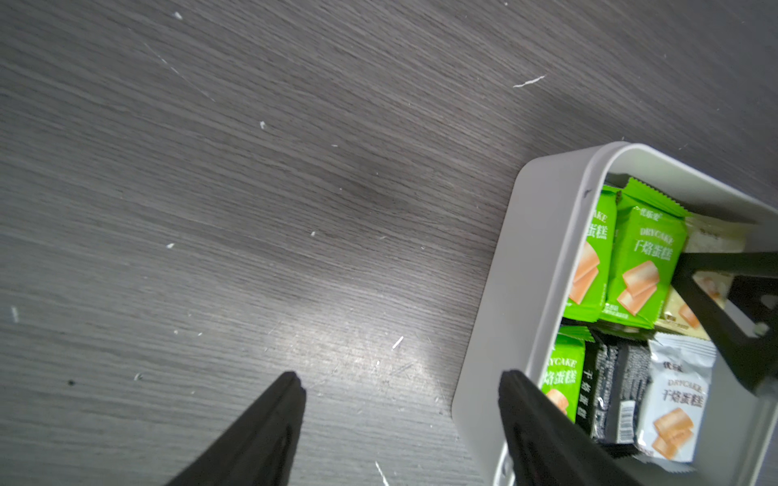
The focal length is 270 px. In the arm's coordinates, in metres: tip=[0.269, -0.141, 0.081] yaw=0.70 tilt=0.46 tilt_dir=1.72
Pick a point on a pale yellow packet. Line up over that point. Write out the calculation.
Pale yellow packet: at (714, 235)
Going straight down, the gripper lands at: (363, 317)
Gap right in the image ≈ 0.215 m
Gap up in the image ≈ 0.044 m
Image right, in the arm's axes = (cos(yaw), sin(yaw)) = (cos(0.70), sin(0.70)) = (0.765, 0.644)
Image up, in the arm's axes = (-sin(yaw), cos(yaw)) = (-0.644, 0.765)
Move = gap right × image right + gap up × image up = 0.215 × (0.765, 0.644) + 0.044 × (-0.644, 0.765) = (0.136, 0.172) m
New position = tip + move = (0.269, -0.141) + (0.136, 0.172) = (0.405, 0.031) m
Distance to move = √(0.136² + 0.172²) = 0.219 m
Already lined up (within 0.02 m)? 0.219 ≥ 0.02, so no
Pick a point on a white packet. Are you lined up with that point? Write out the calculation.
White packet: at (682, 355)
Going straight down, the gripper lands at: (363, 317)
Gap right in the image ≈ 0.209 m
Gap up in the image ≈ -0.032 m
Image right, in the arm's axes = (cos(yaw), sin(yaw)) = (cos(0.70), sin(0.70)) = (0.765, 0.644)
Image up, in the arm's axes = (-sin(yaw), cos(yaw)) = (-0.644, 0.765)
Move = gap right × image right + gap up × image up = 0.209 × (0.765, 0.644) + (-0.032) × (-0.644, 0.765) = (0.180, 0.110) m
New position = tip + move = (0.269, -0.141) + (0.180, 0.110) = (0.449, -0.031) m
Distance to move = √(0.180² + 0.110²) = 0.211 m
Lined up (within 0.02 m)? 0.211 ≥ 0.02, so no
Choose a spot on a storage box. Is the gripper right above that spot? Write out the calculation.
Storage box: at (560, 181)
Going straight down, the gripper lands at: (363, 317)
Gap right in the image ≈ 0.097 m
Gap up in the image ≈ 0.073 m
Image right, in the arm's axes = (cos(yaw), sin(yaw)) = (cos(0.70), sin(0.70)) = (0.765, 0.644)
Image up, in the arm's axes = (-sin(yaw), cos(yaw)) = (-0.644, 0.765)
Move = gap right × image right + gap up × image up = 0.097 × (0.765, 0.644) + 0.073 × (-0.644, 0.765) = (0.027, 0.118) m
New position = tip + move = (0.269, -0.141) + (0.027, 0.118) = (0.296, -0.023) m
Distance to move = √(0.027² + 0.118²) = 0.121 m
Lined up (within 0.02 m)? 0.121 ≥ 0.02, so no
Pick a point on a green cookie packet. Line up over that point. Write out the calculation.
Green cookie packet: at (560, 387)
Going straight down, the gripper lands at: (363, 317)
Gap right in the image ≈ 0.107 m
Gap up in the image ≈ -0.036 m
Image right, in the arm's axes = (cos(yaw), sin(yaw)) = (cos(0.70), sin(0.70)) = (0.765, 0.644)
Image up, in the arm's axes = (-sin(yaw), cos(yaw)) = (-0.644, 0.765)
Move = gap right × image right + gap up × image up = 0.107 × (0.765, 0.644) + (-0.036) × (-0.644, 0.765) = (0.105, 0.041) m
New position = tip + move = (0.269, -0.141) + (0.105, 0.041) = (0.374, -0.100) m
Distance to move = √(0.105² + 0.041²) = 0.113 m
Already lined up (within 0.02 m)? 0.113 ≥ 0.02, so no
